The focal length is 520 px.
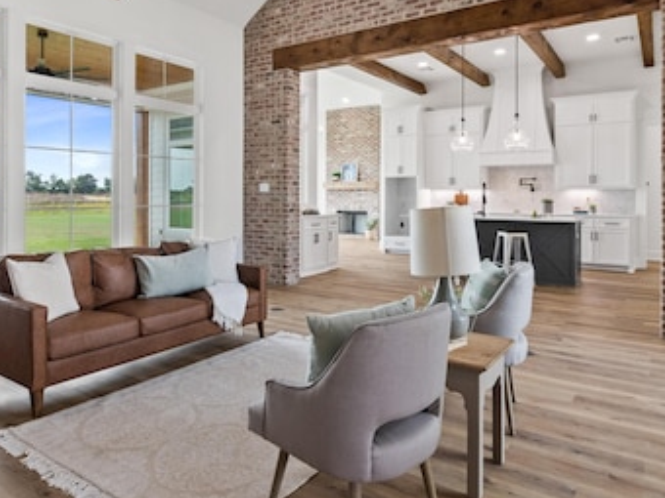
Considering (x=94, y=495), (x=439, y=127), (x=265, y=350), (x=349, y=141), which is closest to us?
(x=94, y=495)

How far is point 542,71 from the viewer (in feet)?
29.7

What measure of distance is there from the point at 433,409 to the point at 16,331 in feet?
7.88

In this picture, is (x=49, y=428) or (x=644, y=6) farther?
(x=644, y=6)

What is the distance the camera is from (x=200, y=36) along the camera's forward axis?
6.35 metres

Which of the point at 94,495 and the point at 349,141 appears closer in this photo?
the point at 94,495

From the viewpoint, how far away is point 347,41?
6.18 metres

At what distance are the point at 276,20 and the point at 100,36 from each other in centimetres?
241

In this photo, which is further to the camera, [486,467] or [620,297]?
[620,297]

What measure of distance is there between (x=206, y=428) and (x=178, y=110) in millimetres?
4567

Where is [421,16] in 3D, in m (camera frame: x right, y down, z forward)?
(0.99, -2.63, 5.61)

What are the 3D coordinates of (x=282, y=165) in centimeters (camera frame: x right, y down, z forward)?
(-69, -116, 688)

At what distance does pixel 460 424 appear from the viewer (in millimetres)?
2959

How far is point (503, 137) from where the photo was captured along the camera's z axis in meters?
9.31

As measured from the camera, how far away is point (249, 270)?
15.4ft

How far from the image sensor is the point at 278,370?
375 cm

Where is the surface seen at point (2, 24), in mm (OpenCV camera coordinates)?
(-3040, -2078, 4503)

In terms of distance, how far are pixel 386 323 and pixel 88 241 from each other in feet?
15.7

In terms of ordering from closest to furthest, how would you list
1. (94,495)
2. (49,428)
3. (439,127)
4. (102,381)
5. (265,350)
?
(94,495)
(49,428)
(102,381)
(265,350)
(439,127)

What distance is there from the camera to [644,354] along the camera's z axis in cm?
416

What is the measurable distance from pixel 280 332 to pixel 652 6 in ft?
14.6

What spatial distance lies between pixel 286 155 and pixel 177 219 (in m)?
1.66

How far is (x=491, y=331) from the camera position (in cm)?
278
